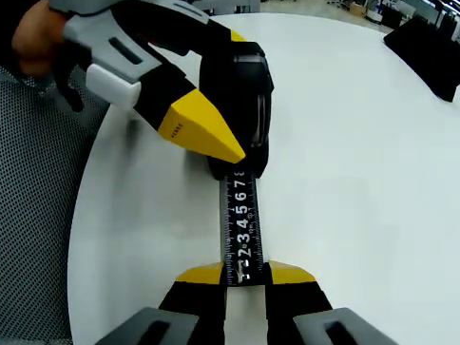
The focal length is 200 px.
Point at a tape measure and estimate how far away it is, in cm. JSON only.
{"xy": [241, 235], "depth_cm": 12.1}
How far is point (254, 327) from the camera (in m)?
0.100
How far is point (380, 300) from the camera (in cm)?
9.9
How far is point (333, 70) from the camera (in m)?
0.240
